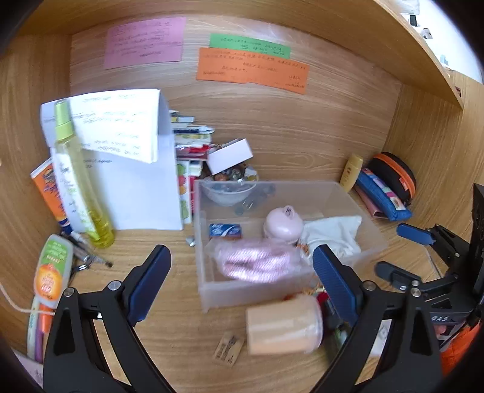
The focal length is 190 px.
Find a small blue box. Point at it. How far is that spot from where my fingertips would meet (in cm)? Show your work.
Where the fingertips would meet: pixel (242, 244), depth ≈ 13.1 cm
Small blue box: pixel (232, 231), depth ≈ 27.9 cm
Forward = object depth − fingertip depth = 27.9 − 13.1 = 14.8 cm
Right of the fingertips ≈ -1.5 cm
Down from the fingertips ≈ 1.9 cm
Distance = √(forward² + right² + down²) = √(14.8² + (-1.5)² + 1.9²) = 15.0 cm
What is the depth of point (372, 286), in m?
0.061
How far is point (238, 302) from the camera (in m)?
0.188
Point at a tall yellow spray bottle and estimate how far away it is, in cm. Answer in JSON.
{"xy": [96, 223], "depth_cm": 20.2}
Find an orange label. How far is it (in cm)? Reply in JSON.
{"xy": [217, 64], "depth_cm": 25.7}
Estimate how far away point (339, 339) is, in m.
0.125
